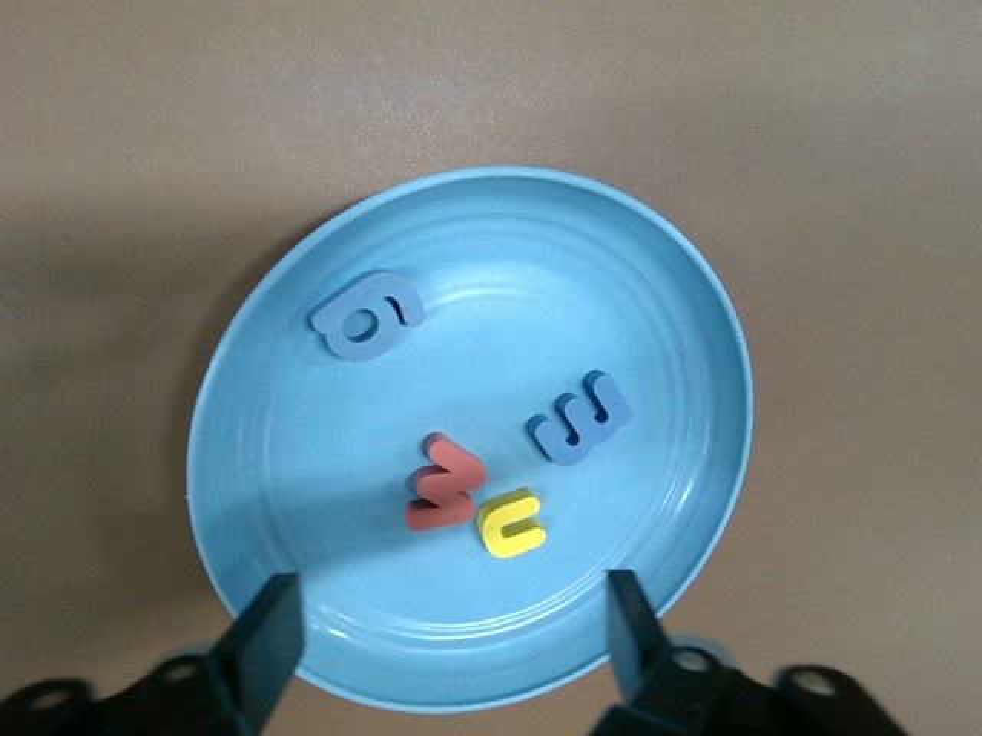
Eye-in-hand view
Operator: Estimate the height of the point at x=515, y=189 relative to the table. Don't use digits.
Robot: two centimetres
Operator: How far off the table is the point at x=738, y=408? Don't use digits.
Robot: two centimetres
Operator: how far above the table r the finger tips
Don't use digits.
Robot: six centimetres
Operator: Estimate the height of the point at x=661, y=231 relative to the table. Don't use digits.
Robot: two centimetres
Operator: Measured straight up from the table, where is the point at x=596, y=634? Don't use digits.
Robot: two centimetres
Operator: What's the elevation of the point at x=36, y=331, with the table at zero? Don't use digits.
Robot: zero centimetres
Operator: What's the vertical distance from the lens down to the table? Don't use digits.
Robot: twenty centimetres
